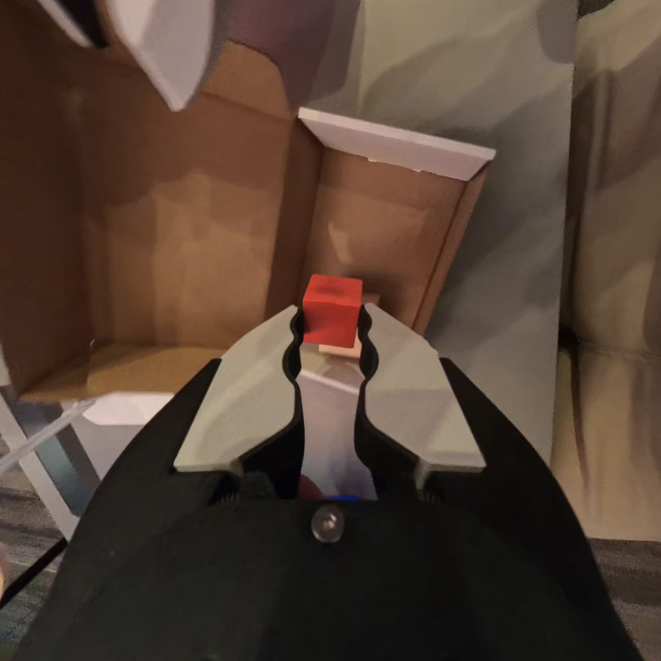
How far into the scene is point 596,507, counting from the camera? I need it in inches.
The distance between the lens and point 596,507 is 9.9 inches.
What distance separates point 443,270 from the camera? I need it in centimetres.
Point 443,270 lies at roughly 17.4 centimetres from the camera.
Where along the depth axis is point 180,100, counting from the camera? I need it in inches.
From the lens, point 180,100 is about 3.0 inches away.
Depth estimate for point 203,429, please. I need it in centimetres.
Seen from the camera, point 203,429 lies at a depth of 6.9 centimetres.
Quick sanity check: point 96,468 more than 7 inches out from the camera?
yes
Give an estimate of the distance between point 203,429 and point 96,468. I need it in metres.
Between point 203,429 and point 96,468, the distance is 0.501 metres.
